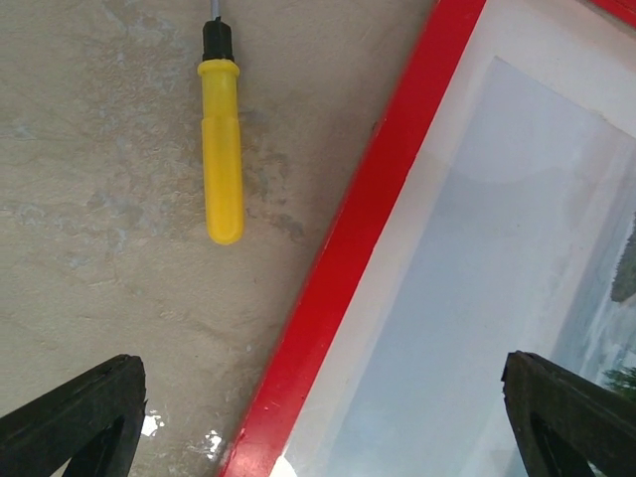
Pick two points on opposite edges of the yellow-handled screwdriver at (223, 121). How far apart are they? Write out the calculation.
True span ≈ 1.6 cm
Opposite edges: (202, 122), (238, 121)
Apparent span = √((238 - 202)² + (122 - 121)²) = 36 px
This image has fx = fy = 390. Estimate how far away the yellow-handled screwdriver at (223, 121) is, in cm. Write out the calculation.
Depth = focal length · true span / apparent span = 390 · 1.6 / 36 = 17.3 cm
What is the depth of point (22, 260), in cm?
17.5
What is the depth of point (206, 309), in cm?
18.7
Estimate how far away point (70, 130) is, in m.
0.18
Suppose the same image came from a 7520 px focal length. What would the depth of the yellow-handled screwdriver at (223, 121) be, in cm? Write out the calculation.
Depth = focal length · true span / apparent span = 7520 · 1.6 / 36 = 334.2 cm
